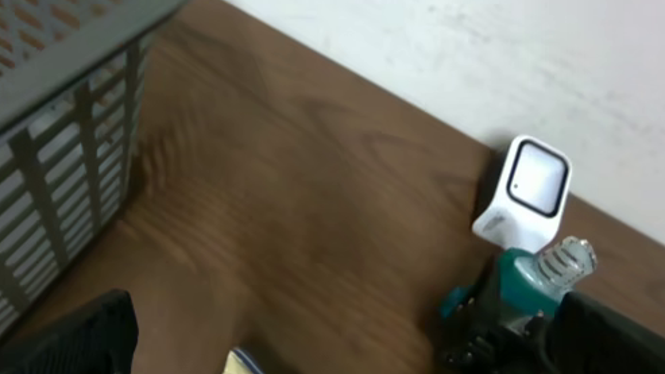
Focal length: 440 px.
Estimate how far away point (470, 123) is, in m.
0.626
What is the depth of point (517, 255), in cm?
37.8
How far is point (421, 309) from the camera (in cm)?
46.8
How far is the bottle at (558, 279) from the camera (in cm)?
35.0
